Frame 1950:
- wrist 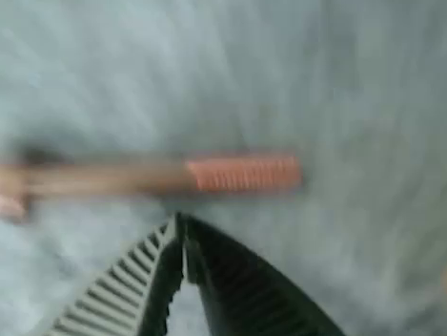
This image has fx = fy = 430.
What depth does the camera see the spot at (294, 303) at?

92 mm

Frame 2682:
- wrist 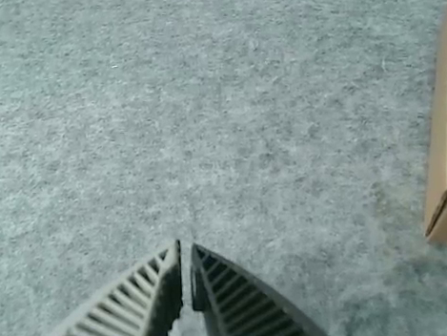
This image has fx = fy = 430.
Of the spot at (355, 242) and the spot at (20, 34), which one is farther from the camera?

the spot at (20, 34)

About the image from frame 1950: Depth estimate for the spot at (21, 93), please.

123 mm

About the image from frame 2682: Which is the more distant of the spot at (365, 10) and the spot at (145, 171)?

the spot at (365, 10)

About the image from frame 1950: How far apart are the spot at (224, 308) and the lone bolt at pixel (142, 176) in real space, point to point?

47 mm

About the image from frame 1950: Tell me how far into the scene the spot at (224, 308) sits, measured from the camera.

94 mm

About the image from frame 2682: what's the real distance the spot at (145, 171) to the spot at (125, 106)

49 mm

